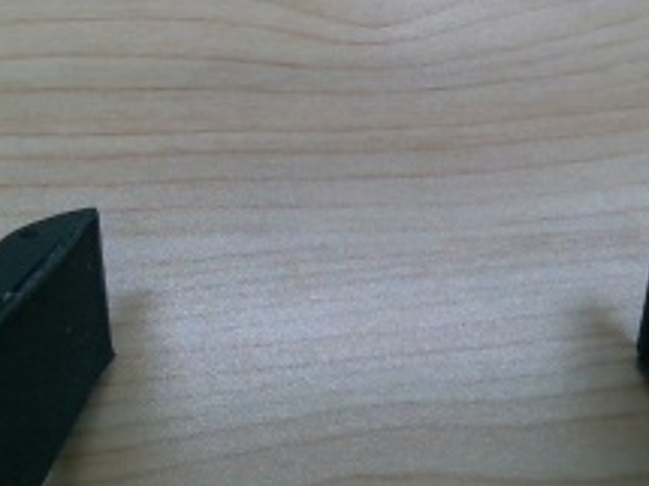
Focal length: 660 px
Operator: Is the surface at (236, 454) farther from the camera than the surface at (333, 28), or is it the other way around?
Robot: The surface at (333, 28).
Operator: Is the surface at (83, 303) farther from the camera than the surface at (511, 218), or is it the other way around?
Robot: The surface at (511, 218).
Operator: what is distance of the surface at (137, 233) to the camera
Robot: Around 11.1 centimetres.
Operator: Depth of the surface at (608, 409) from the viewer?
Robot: Around 9.9 centimetres.
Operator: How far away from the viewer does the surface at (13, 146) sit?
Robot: Around 11.8 centimetres.
